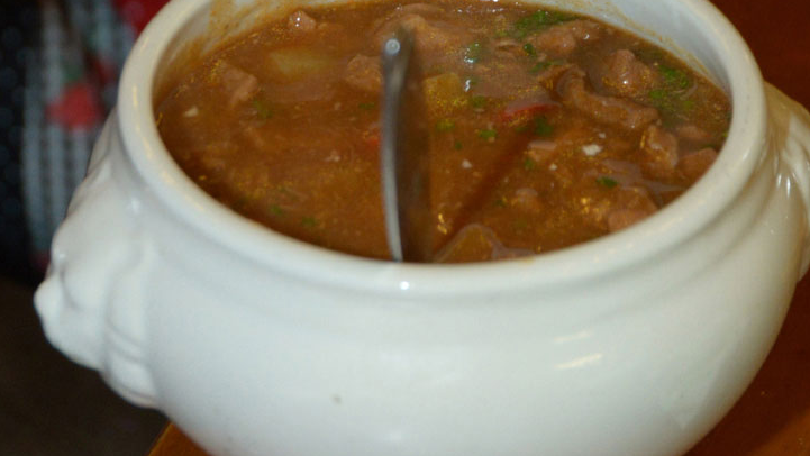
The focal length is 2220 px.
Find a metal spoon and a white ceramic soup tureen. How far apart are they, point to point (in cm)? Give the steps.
Metal spoon: pixel (406, 152), depth ≈ 45.0 cm
White ceramic soup tureen: pixel (437, 354), depth ≈ 43.0 cm
Difference across the image ≈ 3.8 cm
Depth difference = 45.0 - 43.0 = 2.0 cm
Straight-line distance = √(difference across the image² + depth difference²) = √(3.8² + 2.0²) = 4.3 cm
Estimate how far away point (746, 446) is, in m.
0.525
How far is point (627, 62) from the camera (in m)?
0.510
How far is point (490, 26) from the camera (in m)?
0.537
